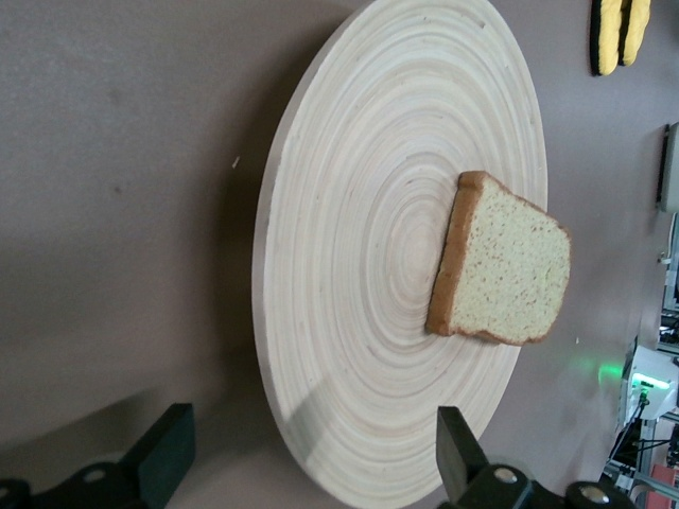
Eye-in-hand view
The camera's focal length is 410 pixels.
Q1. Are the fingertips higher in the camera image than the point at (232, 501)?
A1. yes

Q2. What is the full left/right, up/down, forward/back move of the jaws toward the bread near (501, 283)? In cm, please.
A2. 12.6cm right, 3.2cm up, 13.9cm forward

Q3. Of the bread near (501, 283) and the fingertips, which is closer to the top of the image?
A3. the bread near (501, 283)

